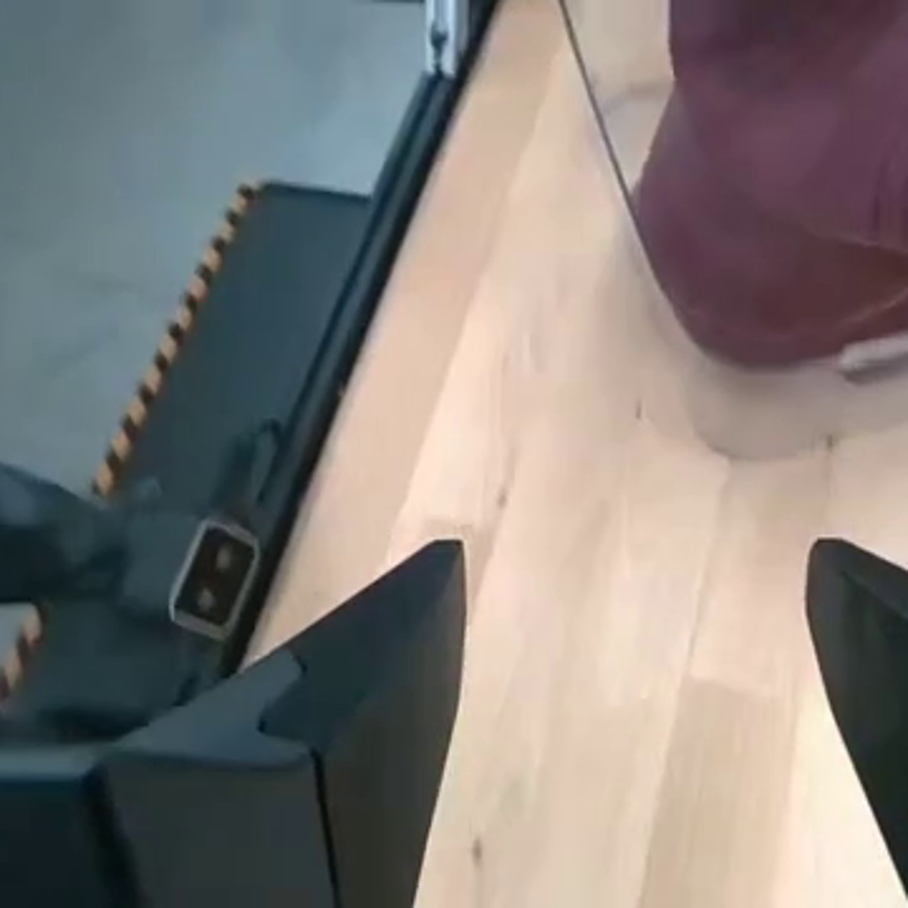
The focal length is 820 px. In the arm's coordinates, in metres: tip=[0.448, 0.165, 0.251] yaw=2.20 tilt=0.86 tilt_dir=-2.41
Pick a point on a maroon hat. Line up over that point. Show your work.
Maroon hat: at (881, 152)
Going straight down, the gripper lands at: (645, 795)
Gap right in the picture ≈ 0.086 m
Gap up in the picture ≈ 0.175 m
Picture right, in the arm's axes = (cos(yaw), sin(yaw)) = (cos(2.20), sin(2.20)) = (-0.589, 0.808)
Picture up, in the arm's axes = (-sin(yaw), cos(yaw)) = (-0.808, -0.589)
Move = gap right · picture right + gap up · picture up = 0.086 · (-0.589, 0.808) + 0.175 · (-0.808, -0.589) = (-0.192, -0.034) m
New position = tip + move = (0.448, 0.165) + (-0.192, -0.034) = (0.256, 0.131) m
Distance to move = √((-0.192)² + (-0.034)²) = 0.195 m
Lined up to begin with (within 0.02 m)? 0.195 ≥ 0.02, so no
